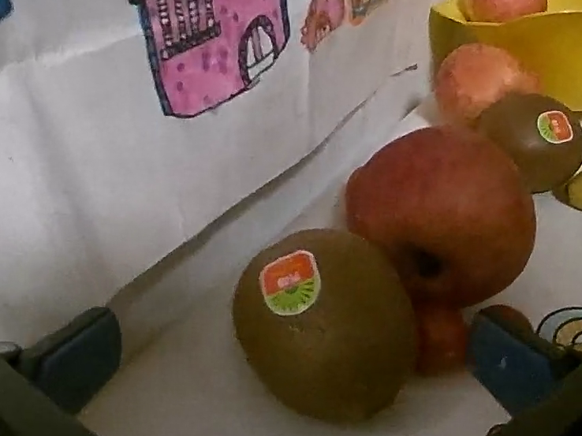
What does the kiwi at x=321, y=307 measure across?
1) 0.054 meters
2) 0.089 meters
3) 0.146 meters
1
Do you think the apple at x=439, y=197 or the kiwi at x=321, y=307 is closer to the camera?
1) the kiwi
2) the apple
1
